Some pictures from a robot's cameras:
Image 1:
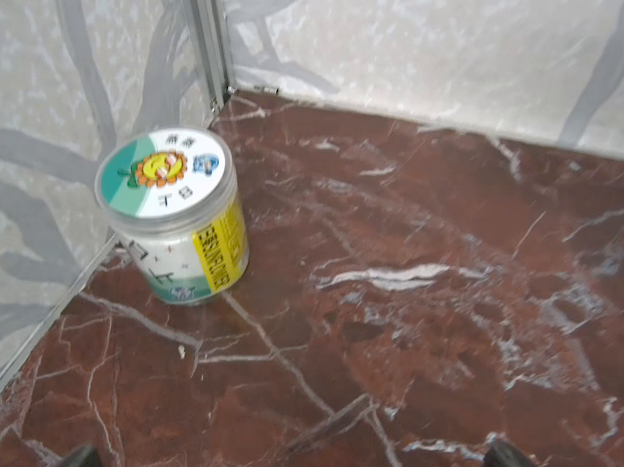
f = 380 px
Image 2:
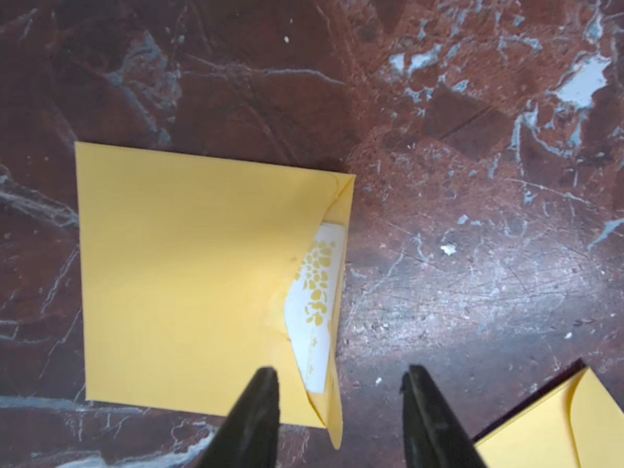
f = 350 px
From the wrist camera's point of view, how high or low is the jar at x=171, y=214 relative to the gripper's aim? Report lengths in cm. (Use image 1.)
up 0.7 centimeters

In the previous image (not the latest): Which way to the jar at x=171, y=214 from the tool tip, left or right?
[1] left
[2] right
[1]

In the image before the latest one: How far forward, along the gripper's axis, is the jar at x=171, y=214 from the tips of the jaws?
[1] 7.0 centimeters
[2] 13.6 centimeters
[2]

